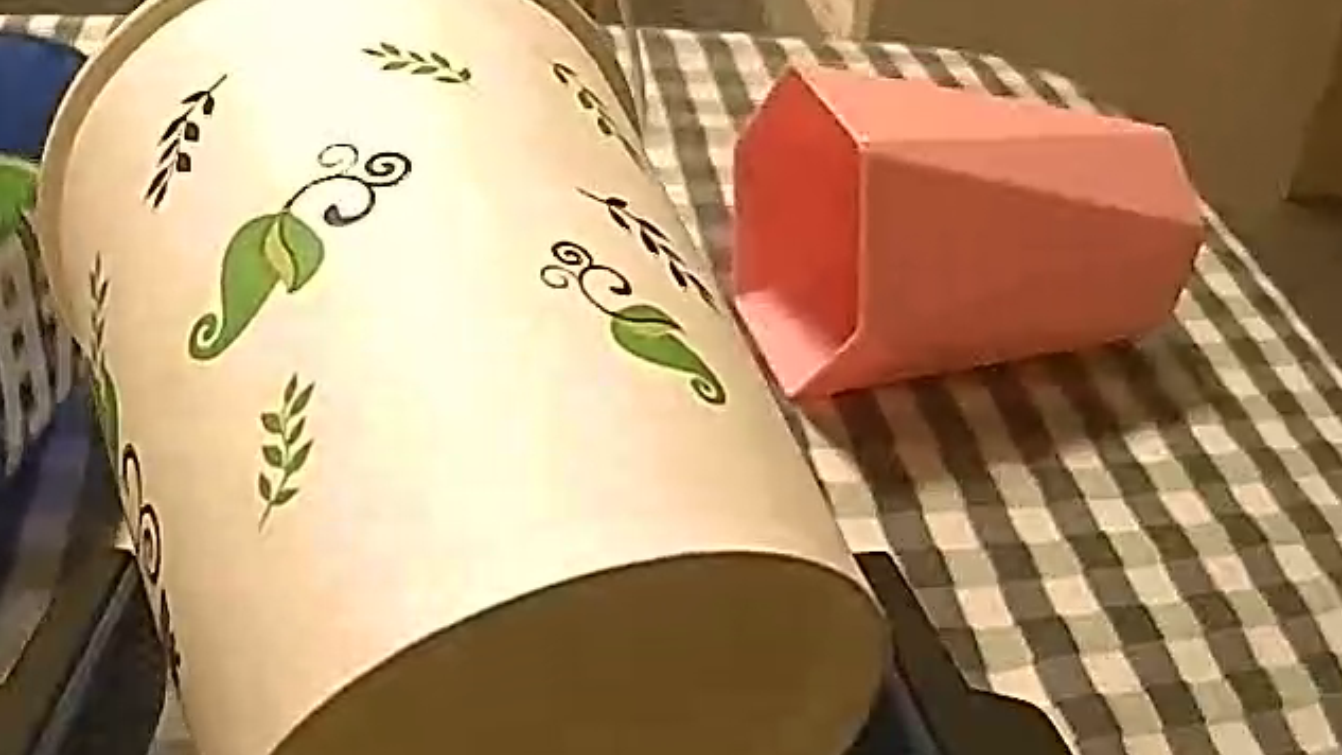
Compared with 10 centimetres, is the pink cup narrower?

yes

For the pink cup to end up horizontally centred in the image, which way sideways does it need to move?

left

